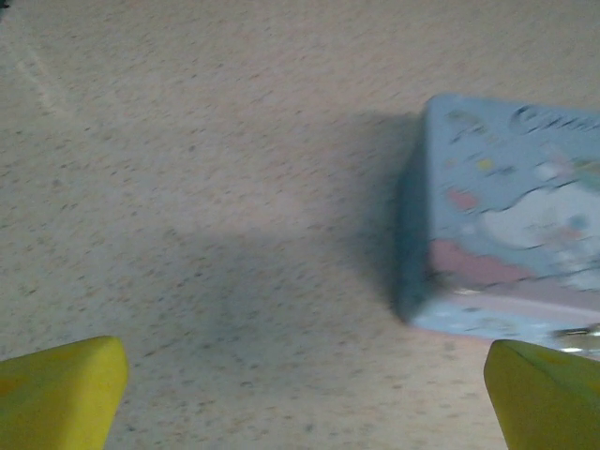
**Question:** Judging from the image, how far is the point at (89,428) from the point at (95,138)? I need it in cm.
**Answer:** 27.7 centimeters.

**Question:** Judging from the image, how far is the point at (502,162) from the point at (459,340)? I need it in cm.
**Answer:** 10.7 centimeters.

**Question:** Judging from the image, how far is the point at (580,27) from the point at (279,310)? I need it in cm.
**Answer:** 44.5 centimeters.

